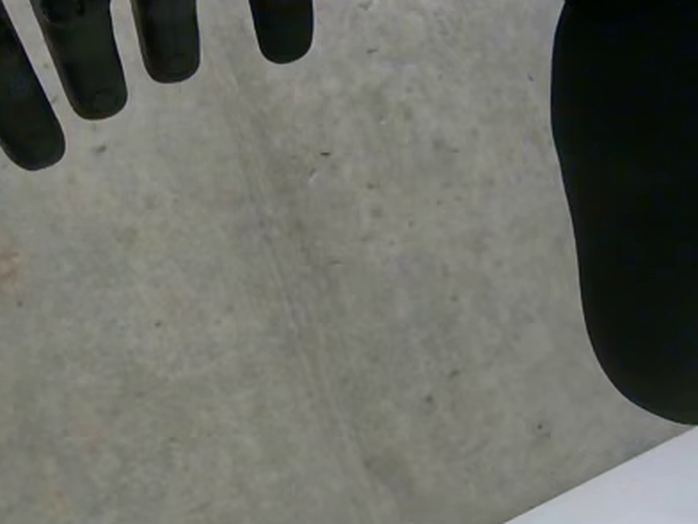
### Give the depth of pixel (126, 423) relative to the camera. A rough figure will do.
The camera is 24in from pixel (126, 423).

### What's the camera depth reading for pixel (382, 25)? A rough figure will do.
Estimated at 30in.

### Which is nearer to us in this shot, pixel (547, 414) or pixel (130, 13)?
Pixel (130, 13) is nearer the lens.

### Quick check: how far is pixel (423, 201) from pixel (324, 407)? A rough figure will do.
I get 9in.

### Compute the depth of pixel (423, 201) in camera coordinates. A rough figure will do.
About 29in from the camera.

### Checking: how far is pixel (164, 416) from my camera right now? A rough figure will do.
Around 25in.

